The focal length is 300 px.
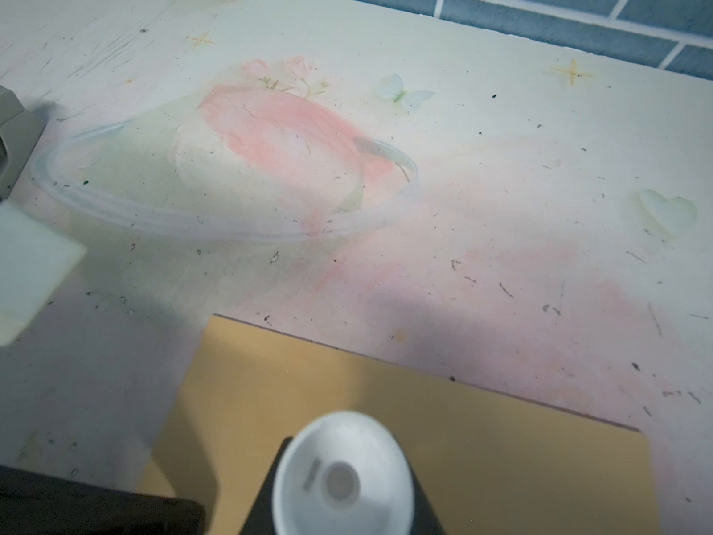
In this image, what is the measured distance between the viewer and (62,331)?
15.4 cm

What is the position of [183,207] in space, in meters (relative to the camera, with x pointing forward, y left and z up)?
(0.195, 0.116, 0.037)

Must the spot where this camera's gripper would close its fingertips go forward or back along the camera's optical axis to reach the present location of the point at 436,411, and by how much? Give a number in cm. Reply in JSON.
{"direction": "forward", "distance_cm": 5.6}

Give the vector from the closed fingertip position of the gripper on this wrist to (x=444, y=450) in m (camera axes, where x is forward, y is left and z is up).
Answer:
(0.048, -0.048, -0.026)

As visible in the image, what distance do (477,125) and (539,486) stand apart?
22.0cm

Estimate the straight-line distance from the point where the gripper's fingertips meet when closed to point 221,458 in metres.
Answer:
0.074

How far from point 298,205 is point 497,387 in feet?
0.497

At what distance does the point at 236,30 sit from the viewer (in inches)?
11.46

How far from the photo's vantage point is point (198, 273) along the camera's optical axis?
0.572 ft

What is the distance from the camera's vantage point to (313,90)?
254mm

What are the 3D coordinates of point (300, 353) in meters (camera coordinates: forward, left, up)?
(0.156, 0.030, -0.043)

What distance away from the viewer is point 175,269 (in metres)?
0.174

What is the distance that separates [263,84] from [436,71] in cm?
14.9

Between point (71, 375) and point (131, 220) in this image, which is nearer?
point (71, 375)

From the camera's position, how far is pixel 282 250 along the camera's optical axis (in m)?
0.184

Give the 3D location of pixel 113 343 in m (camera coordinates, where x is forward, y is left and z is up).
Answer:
(0.153, 0.132, -0.038)

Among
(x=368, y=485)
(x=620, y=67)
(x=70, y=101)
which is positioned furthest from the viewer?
(x=620, y=67)

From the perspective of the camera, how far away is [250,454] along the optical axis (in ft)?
0.437

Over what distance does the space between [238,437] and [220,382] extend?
27mm

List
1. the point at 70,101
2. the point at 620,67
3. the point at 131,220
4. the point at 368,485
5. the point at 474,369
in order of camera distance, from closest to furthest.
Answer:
the point at 368,485 < the point at 474,369 < the point at 131,220 < the point at 70,101 < the point at 620,67

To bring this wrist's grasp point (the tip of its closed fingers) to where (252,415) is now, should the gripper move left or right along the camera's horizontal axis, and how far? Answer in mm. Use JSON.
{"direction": "left", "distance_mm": 43}

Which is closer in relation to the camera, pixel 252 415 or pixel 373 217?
pixel 252 415

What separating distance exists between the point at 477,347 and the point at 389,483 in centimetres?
10.8

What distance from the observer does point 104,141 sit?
8.62 inches

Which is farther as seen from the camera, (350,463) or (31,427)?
(31,427)

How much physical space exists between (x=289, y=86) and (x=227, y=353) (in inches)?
8.33

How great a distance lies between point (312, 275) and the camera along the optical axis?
0.177 metres
